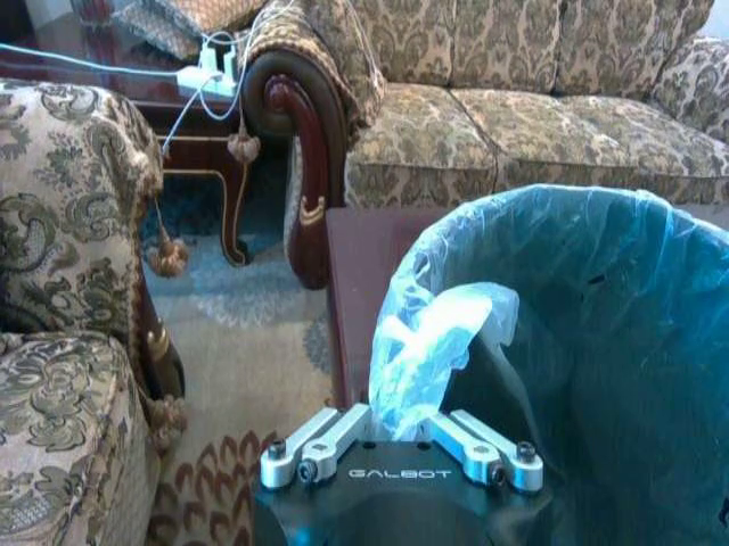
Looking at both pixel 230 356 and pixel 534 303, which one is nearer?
pixel 534 303

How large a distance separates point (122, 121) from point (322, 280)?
78.2 centimetres

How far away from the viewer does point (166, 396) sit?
0.852 meters

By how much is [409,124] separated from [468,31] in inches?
23.86

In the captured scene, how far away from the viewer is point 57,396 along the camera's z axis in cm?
53.5

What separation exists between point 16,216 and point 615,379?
81.8 cm

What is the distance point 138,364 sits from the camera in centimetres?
73.1

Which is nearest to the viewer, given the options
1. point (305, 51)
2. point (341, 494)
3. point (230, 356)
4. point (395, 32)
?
point (341, 494)

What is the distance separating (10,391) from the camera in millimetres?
528

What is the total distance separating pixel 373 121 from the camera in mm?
1271

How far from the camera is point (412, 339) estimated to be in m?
0.163

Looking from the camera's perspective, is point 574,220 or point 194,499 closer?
point 574,220

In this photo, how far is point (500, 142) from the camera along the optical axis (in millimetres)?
1292

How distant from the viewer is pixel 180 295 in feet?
4.306

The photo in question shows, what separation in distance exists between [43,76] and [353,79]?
0.959m

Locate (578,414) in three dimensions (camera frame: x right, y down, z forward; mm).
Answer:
(154, 78, 269)

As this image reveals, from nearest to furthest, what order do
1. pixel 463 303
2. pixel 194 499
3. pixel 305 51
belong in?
pixel 463 303
pixel 194 499
pixel 305 51

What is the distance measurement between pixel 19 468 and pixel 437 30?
166.7 cm

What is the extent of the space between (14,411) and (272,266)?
3.118 feet

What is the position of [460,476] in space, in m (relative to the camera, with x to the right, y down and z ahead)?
(0.030, 0.050, 0.122)

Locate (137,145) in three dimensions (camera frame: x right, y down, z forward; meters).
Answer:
(-0.436, -0.183, 0.685)

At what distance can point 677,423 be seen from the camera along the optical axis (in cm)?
22.8
